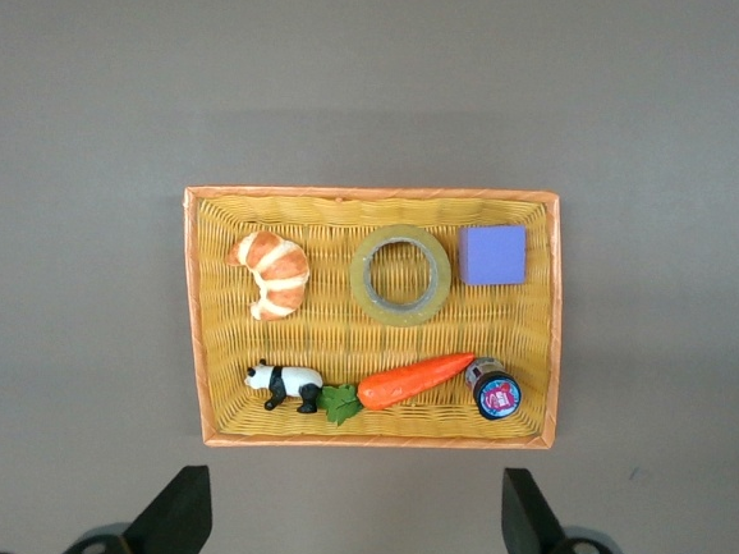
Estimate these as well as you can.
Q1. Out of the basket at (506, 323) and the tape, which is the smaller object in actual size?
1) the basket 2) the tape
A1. 2) the tape

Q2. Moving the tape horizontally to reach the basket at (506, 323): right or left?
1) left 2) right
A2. 2) right

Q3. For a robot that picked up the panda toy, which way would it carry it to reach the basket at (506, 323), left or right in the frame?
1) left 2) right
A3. 2) right

